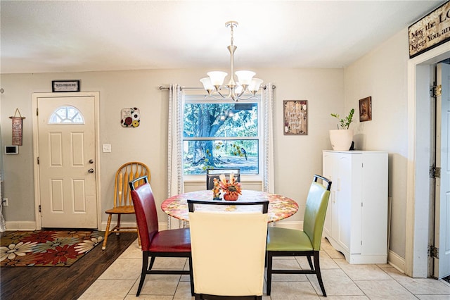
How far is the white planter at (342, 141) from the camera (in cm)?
302.4
